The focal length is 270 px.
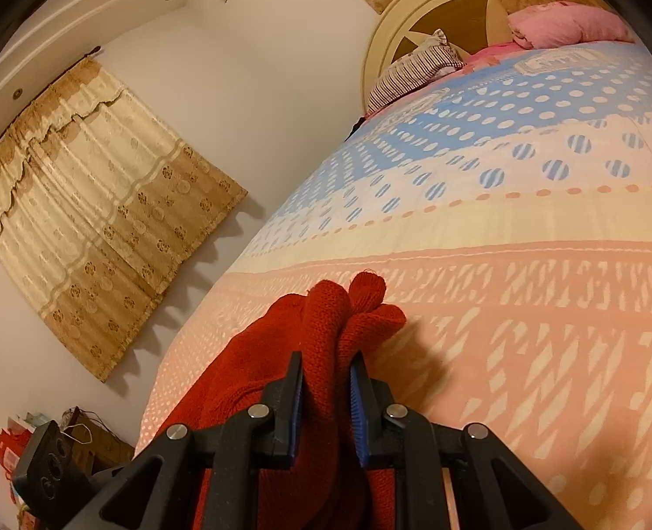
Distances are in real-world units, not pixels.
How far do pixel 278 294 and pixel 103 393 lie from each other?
1.69 m

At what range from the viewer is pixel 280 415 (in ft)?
0.24

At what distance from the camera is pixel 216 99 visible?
1.61m

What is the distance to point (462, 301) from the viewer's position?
0.572 feet

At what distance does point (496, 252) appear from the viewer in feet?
0.58

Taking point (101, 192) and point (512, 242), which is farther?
point (101, 192)

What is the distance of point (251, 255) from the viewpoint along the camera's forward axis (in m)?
0.73

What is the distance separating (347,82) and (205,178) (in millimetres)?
1188

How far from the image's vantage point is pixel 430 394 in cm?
14.0

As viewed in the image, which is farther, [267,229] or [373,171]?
[267,229]

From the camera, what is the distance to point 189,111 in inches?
59.11

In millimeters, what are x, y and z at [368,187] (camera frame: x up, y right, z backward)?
(134, 74, -449)

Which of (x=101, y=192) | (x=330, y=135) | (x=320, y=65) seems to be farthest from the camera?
(x=330, y=135)

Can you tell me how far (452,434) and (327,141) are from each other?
236.2cm

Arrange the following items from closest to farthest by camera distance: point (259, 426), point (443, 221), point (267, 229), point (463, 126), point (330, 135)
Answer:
point (259, 426) → point (443, 221) → point (463, 126) → point (267, 229) → point (330, 135)

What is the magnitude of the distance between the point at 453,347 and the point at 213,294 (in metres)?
0.71

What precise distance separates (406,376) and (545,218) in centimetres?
16.7

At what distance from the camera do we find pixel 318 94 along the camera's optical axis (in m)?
1.83

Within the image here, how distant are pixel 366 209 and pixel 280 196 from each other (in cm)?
160.6

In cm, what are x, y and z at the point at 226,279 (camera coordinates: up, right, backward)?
(-3.9, -28.9, -74.2)

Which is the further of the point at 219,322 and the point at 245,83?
the point at 245,83

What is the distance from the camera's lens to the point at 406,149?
1.614 ft

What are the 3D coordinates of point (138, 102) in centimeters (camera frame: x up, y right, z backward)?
(114.3, -125.1, -123.4)
